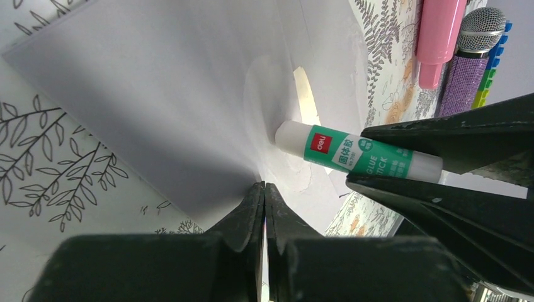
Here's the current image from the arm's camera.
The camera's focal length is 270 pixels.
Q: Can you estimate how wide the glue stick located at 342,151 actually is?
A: 1.7 cm
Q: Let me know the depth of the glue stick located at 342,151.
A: 12.7 cm
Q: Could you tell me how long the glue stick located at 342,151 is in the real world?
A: 7.8 cm
